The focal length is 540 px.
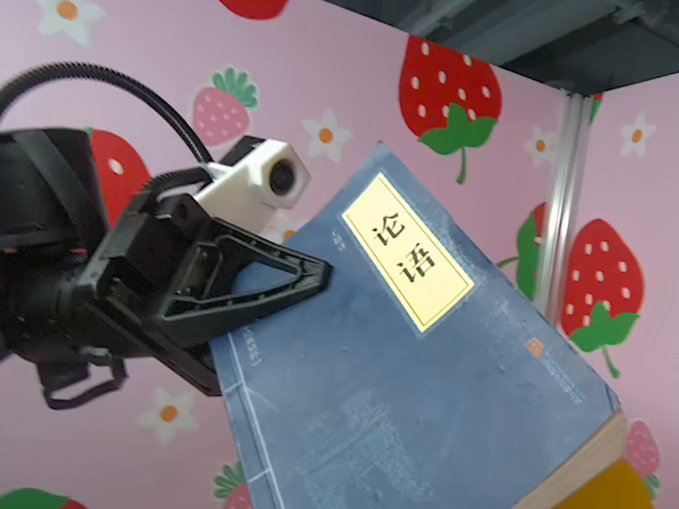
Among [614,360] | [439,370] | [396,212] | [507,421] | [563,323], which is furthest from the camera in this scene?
[563,323]

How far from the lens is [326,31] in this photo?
0.733 metres

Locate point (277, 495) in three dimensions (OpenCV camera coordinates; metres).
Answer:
(-0.021, 0.086, 0.213)

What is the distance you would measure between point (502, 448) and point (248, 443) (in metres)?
0.112

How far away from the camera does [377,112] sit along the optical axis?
2.475 feet

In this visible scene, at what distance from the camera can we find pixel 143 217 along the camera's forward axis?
11.76 inches

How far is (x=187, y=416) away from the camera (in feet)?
2.311

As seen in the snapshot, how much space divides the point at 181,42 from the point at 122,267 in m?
0.469

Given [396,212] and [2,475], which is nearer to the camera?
[396,212]

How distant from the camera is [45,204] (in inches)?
13.35

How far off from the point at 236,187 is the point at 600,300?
1.979 feet

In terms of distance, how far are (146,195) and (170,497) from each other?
50.8cm

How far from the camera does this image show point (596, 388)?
16.3 cm

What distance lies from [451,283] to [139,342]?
0.165 m

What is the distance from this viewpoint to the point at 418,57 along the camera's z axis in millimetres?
768

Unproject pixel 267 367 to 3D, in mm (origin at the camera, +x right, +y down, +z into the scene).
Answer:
(-30, 49, 258)

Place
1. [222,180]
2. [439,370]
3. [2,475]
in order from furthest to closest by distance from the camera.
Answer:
1. [2,475]
2. [222,180]
3. [439,370]

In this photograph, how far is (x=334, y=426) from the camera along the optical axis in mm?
219

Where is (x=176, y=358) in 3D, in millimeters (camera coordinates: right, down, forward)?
(-79, 51, 301)

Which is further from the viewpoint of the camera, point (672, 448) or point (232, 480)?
point (232, 480)

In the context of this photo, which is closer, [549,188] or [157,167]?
[157,167]

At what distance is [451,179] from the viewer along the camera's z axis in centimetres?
79.0

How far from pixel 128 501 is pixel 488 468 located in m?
0.625
